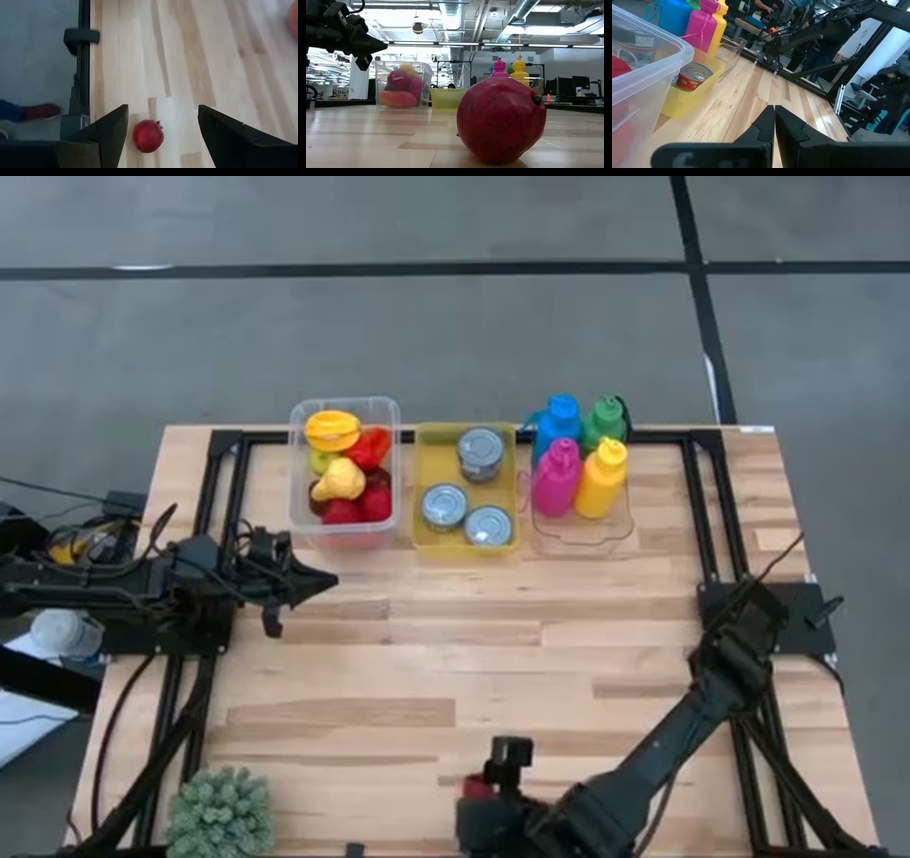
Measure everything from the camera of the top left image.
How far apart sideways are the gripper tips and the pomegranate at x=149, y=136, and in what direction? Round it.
I'd say 1 cm to the left.
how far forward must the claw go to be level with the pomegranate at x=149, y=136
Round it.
8 cm along the approach axis.
